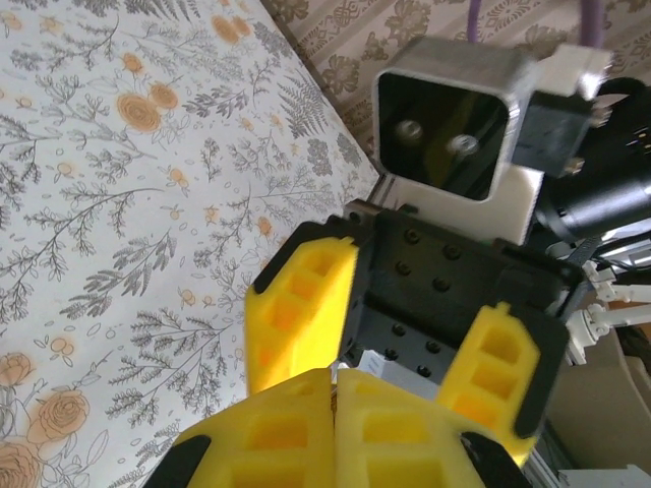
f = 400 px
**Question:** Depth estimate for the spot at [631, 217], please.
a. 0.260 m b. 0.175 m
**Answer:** b

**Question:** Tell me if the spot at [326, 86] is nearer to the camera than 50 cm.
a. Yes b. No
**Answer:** b

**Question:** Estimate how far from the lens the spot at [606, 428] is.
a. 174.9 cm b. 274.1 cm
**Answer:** b

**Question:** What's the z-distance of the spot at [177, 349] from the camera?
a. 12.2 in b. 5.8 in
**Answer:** a

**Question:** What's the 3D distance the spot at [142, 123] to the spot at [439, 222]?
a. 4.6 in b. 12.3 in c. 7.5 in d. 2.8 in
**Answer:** b

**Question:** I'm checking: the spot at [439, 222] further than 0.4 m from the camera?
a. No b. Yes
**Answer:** a

